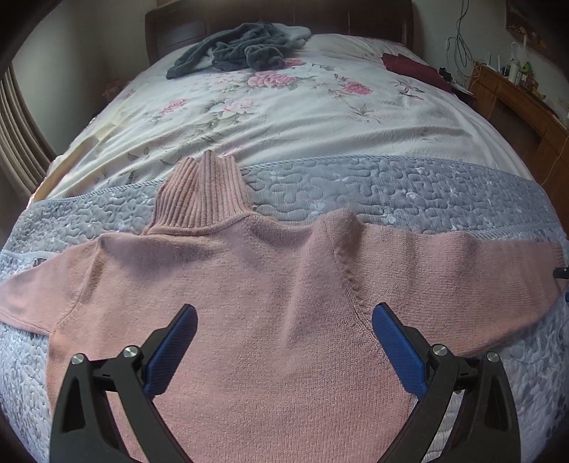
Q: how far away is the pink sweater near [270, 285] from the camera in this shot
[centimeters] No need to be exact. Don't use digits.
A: Twenty-two centimetres.
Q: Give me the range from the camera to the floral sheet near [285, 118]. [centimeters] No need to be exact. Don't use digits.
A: Forty-one centimetres.
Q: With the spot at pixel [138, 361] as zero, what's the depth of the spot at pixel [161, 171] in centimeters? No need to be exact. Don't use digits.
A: Twenty-nine centimetres.
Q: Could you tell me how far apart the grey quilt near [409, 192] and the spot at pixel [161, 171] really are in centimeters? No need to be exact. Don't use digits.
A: Forty-two centimetres.
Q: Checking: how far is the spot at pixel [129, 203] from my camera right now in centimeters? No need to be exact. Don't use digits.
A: Thirty centimetres.
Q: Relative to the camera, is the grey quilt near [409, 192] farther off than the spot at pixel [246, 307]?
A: Yes.
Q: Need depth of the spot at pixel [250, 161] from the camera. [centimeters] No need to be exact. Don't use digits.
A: Thirty-four centimetres.
